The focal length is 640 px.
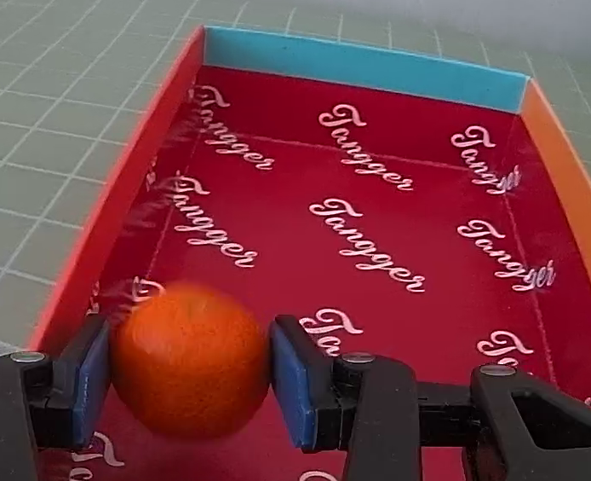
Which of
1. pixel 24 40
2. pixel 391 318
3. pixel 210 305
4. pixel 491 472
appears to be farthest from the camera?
pixel 24 40

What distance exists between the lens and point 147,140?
0.218 meters

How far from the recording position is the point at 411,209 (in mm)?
288

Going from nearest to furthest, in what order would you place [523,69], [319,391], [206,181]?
[319,391] → [206,181] → [523,69]

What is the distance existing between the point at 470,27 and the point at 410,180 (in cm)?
26.2

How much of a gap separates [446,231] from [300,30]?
21.7cm

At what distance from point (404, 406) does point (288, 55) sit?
231mm

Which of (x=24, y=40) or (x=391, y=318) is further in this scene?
(x=24, y=40)

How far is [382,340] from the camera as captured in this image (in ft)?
0.738

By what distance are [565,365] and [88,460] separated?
163mm

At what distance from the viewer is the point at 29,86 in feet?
1.090

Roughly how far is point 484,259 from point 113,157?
0.175 m

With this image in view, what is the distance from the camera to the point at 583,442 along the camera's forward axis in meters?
0.084

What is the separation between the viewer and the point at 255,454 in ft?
0.594

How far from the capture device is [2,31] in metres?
0.387

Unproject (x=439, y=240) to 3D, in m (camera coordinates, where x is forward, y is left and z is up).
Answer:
(0.273, -0.063, -0.001)

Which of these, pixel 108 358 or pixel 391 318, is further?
pixel 391 318

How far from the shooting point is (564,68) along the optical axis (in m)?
0.450

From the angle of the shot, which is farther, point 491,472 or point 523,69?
point 523,69

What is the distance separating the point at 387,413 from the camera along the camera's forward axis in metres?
0.088

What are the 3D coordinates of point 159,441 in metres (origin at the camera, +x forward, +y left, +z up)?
(0.179, 0.038, -0.060)

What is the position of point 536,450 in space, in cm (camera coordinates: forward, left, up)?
(7.7, -3.2, -2.8)

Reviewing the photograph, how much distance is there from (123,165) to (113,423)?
79 mm
